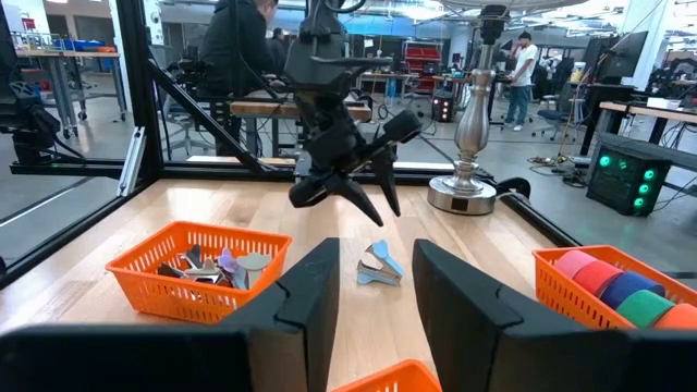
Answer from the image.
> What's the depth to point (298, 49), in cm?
37.7cm
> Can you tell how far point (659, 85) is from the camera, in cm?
346.0cm
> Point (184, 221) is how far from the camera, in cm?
42.5cm
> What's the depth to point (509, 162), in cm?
389.7cm
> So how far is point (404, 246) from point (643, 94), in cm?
402.9cm
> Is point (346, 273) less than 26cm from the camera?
Nope
